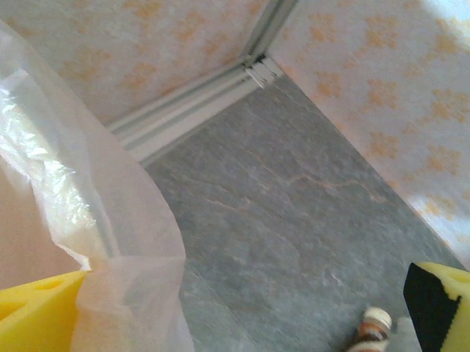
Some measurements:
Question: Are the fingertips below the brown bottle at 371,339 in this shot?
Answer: No.

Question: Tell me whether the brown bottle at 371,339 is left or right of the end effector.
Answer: I'm going with right.

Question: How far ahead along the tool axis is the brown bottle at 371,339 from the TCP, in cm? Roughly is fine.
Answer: I'd say 18 cm.

